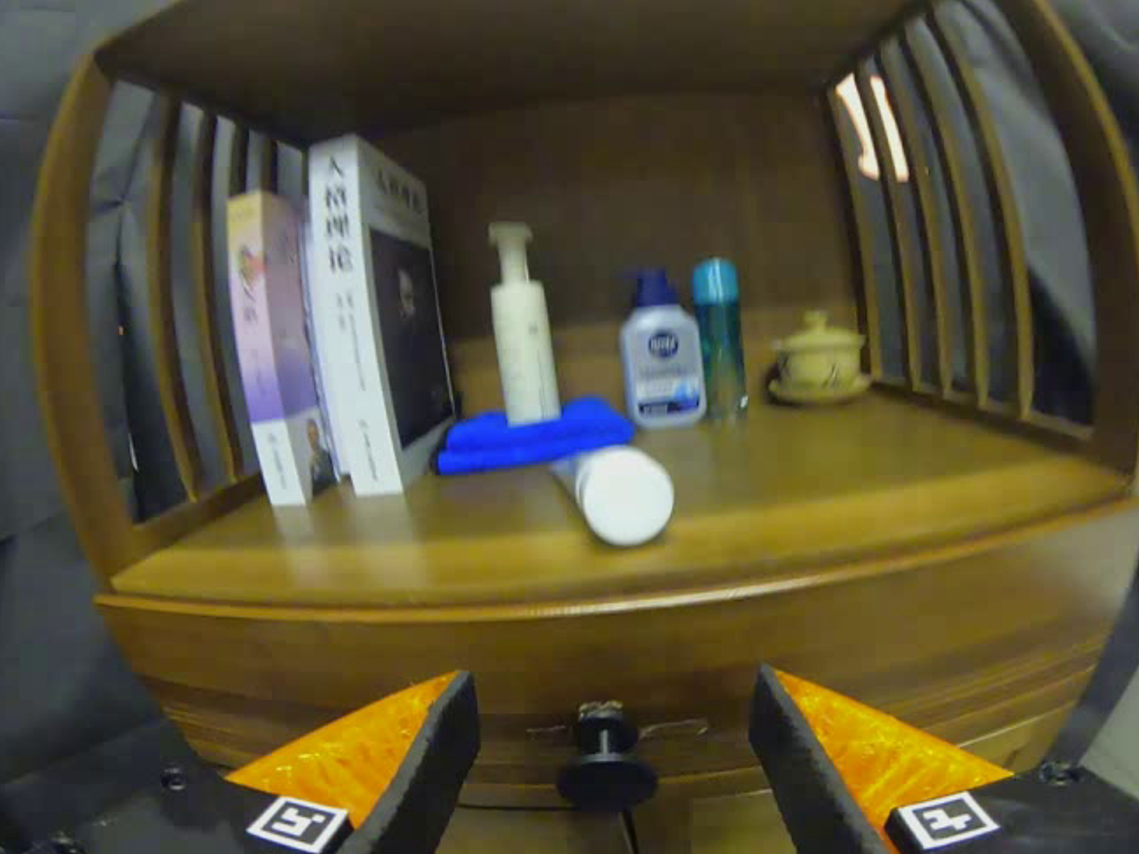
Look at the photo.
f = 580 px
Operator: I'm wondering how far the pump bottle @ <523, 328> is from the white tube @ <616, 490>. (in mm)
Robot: 242 mm
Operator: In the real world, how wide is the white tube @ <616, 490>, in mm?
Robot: 39 mm
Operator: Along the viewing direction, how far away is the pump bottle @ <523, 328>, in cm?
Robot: 41.8 cm
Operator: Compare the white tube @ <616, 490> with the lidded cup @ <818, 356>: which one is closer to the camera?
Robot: the white tube
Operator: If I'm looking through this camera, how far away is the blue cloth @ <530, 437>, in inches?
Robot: 15.1 in
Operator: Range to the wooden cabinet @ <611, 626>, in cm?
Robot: 19.6 cm
